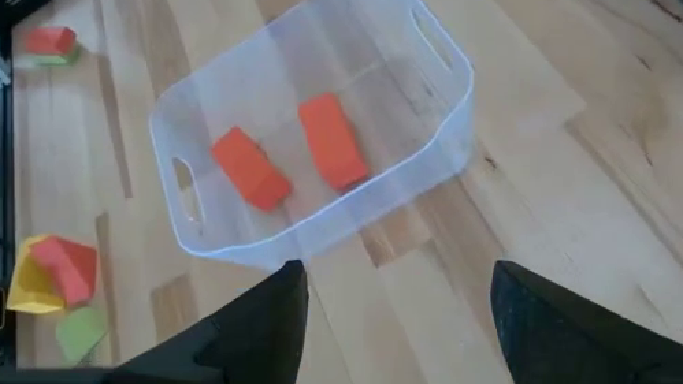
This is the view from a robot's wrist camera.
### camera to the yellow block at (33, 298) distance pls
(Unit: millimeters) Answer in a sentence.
Measured from the camera, the yellow block at (33, 298) is 363 millimeters away.

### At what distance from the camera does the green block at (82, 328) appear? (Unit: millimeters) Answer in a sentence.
From where the picture was taken, the green block at (82, 328) is about 351 millimeters away.

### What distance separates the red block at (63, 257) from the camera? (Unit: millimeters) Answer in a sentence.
The range from the camera to the red block at (63, 257) is 366 millimeters.

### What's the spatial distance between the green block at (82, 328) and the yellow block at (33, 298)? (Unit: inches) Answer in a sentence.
distance from the green block at (82, 328) to the yellow block at (33, 298) is roughly 2.2 inches

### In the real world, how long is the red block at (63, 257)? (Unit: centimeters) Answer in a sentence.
The estimate for the length of the red block at (63, 257) is 5.8 centimeters.

